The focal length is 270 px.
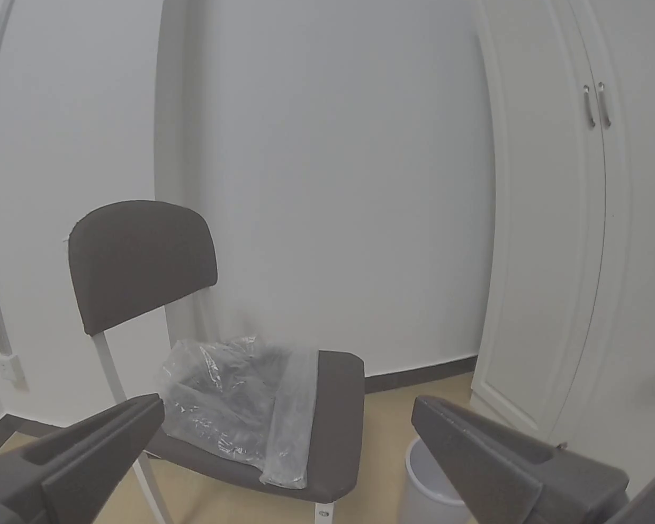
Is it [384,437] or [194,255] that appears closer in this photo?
[194,255]

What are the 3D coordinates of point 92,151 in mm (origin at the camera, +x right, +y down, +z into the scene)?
(-569, -283, 495)

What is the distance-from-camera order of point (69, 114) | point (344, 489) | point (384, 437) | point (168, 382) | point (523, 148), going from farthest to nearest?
point (384, 437) → point (523, 148) → point (69, 114) → point (168, 382) → point (344, 489)

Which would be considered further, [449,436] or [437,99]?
[437,99]

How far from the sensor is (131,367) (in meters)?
0.604

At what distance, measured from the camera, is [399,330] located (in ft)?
3.615

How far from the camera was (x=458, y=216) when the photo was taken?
1.079 meters

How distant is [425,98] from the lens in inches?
37.84

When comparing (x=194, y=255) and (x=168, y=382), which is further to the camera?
(x=194, y=255)

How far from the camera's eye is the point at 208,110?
31.16 inches

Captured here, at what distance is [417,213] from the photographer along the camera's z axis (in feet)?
3.384

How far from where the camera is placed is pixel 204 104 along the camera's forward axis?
0.784 metres

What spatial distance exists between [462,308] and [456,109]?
2.755 ft

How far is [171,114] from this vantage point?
65.5 cm

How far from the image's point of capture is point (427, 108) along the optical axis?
38.21 inches

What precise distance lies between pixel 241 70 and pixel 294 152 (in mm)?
352

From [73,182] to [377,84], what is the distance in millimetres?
1034

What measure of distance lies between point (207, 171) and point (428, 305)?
3.249 feet

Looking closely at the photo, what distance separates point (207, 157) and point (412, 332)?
1032 millimetres

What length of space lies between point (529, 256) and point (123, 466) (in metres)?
0.992

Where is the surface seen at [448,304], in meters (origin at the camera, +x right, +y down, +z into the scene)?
(0.523, 0.180, 1.141)

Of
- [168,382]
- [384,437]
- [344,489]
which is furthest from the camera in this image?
[384,437]

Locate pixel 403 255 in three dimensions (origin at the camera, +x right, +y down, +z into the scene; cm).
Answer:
(29.3, -2.4, 104.8)
